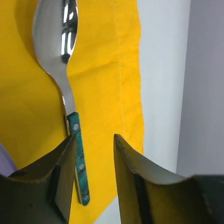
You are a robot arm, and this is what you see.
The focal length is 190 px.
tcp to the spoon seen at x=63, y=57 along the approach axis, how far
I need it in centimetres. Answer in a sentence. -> Only counting the approach direction, the spoon seen at x=63, y=57 is forward of the fingertip plane by 4.2 cm.
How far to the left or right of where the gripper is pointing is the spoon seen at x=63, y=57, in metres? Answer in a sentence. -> I need to move sideways to line up with the spoon seen at x=63, y=57, and the move is 0.024 m left.
